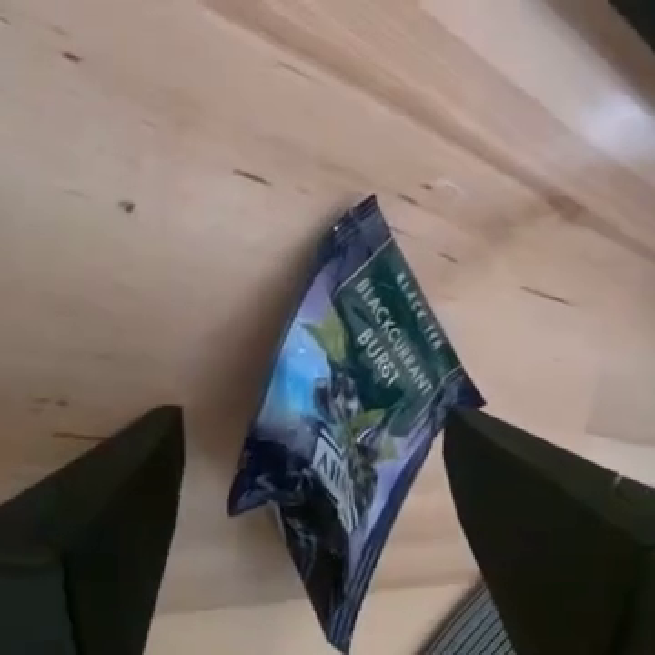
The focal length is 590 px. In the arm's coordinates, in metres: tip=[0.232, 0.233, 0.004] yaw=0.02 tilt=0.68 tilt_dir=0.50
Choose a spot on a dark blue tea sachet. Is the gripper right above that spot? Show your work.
Dark blue tea sachet: at (359, 419)
Spot straight below the gripper: (317, 435)
Error right in the image ≈ 0.009 m
Error up in the image ≈ 0.003 m
Image right, in the arm's axes = (cos(yaw), sin(yaw)) = (cos(0.02), sin(0.02)) = (1.000, 0.020)
Image up, in the arm's axes = (-sin(yaw), cos(yaw)) = (-0.020, 1.000)
Move = error right × image right + error up × image up = 0.009 × (1.000, 0.020) + 0.003 × (-0.020, 1.000) = (0.009, 0.003) m
New position = tip + move = (0.232, 0.233) + (0.009, 0.003) = (0.241, 0.236) m
Distance to move = √(0.009² + 0.003²) = 0.009 m
Lined up (within 0.02 m)? 0.009 < 0.02, so yes
